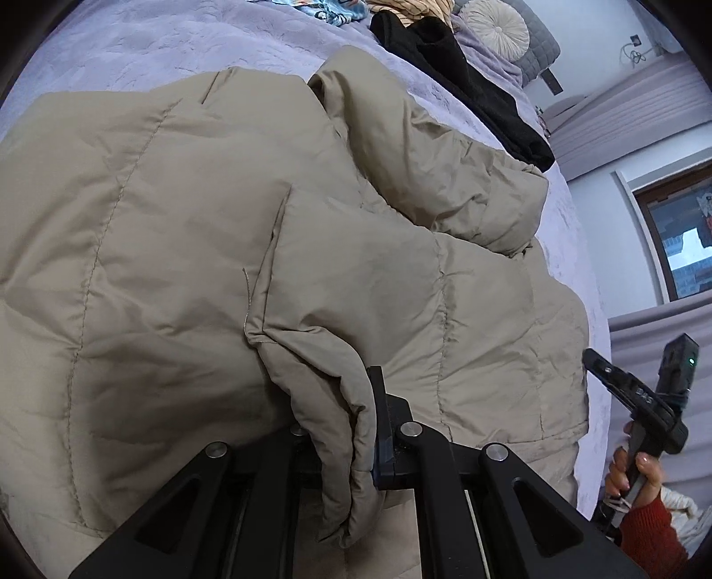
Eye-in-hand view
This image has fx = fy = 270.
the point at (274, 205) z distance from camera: 9.2 cm.
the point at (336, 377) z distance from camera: 8.6 cm.
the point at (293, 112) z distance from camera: 11.0 cm.
